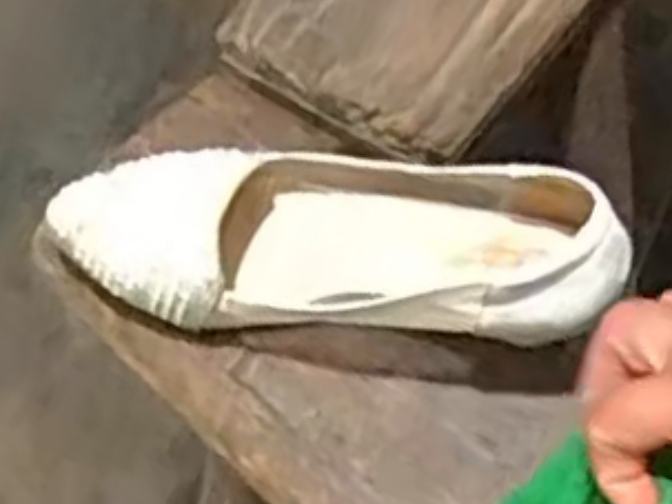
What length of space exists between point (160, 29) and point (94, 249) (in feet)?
2.001

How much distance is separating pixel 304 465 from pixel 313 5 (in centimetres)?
22.3

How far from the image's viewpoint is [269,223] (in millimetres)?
625

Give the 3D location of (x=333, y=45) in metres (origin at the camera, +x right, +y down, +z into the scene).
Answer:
(-0.001, -0.098, 0.657)

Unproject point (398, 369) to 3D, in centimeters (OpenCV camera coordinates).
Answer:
(2.8, 5.2, 60.8)

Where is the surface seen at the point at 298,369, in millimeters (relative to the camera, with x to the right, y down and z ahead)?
(-17, 52, 612)

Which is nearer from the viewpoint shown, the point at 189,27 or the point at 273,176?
the point at 273,176

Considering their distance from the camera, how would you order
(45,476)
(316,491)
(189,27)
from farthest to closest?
(189,27) > (45,476) > (316,491)

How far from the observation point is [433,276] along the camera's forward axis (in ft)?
1.916

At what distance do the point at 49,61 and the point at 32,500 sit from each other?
37.3 centimetres

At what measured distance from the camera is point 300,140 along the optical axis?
65.8cm

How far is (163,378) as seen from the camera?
0.616m

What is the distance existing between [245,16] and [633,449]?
314 mm

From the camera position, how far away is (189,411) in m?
0.608

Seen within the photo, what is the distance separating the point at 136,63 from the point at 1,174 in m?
0.148

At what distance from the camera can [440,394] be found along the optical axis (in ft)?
1.977

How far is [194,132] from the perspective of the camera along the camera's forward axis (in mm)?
666

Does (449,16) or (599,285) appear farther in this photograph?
(449,16)

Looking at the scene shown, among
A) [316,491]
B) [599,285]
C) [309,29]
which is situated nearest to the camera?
[599,285]

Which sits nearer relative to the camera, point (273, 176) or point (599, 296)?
point (599, 296)

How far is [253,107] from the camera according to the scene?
0.673m

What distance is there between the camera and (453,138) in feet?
2.100

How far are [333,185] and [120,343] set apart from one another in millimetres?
121
